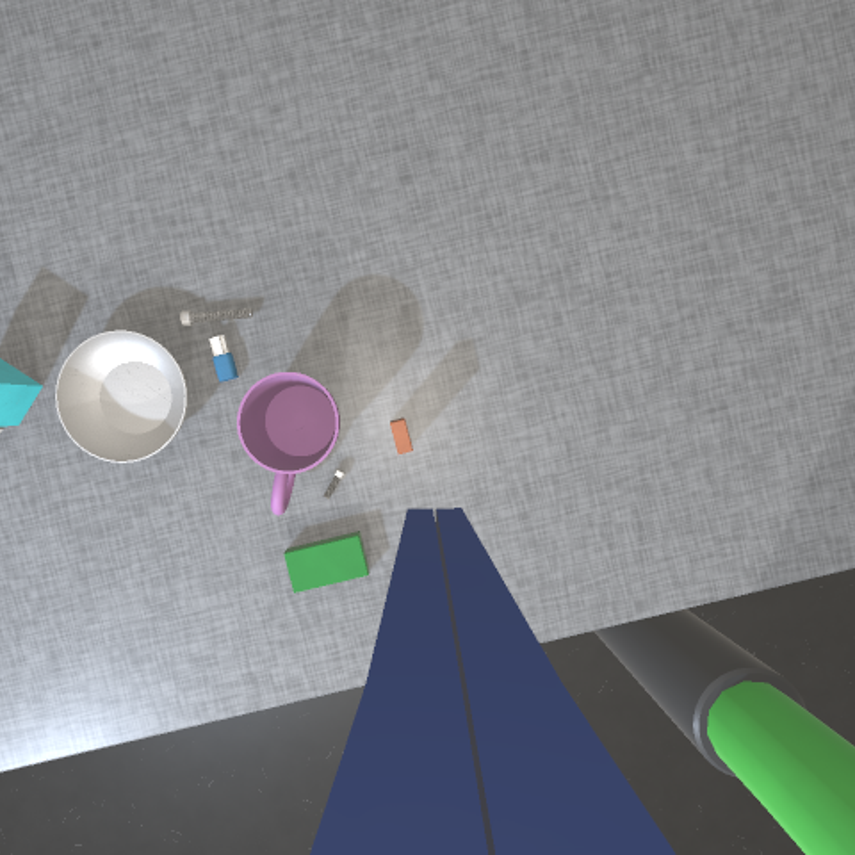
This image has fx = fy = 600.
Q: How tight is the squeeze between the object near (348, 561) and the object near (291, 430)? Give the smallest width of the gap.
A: 3.6cm
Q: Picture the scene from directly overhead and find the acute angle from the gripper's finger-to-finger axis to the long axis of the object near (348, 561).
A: 13 deg
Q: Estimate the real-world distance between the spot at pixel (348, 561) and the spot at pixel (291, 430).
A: 11.5cm
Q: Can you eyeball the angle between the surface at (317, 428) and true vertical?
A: 90 deg
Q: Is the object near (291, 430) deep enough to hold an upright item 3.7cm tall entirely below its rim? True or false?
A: true
